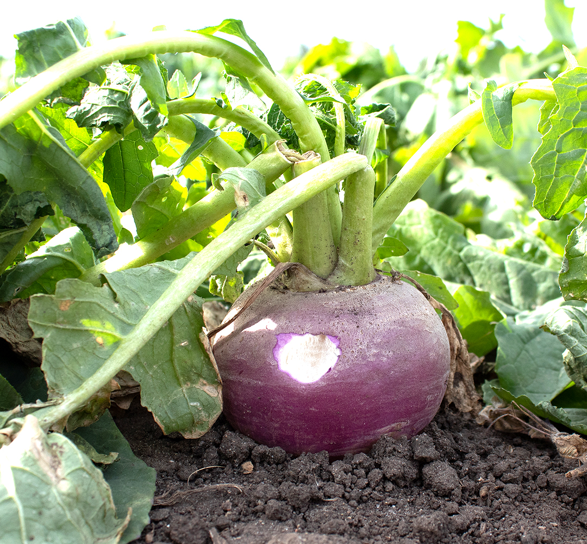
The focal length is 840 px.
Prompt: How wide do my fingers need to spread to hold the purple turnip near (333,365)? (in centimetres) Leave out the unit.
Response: 10.1

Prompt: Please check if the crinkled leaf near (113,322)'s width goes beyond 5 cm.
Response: Yes.

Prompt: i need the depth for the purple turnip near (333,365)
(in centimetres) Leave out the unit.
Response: 36.5

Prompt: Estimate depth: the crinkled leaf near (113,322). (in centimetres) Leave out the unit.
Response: 31.8

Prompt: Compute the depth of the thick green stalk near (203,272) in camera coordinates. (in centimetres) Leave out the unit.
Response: 32.3

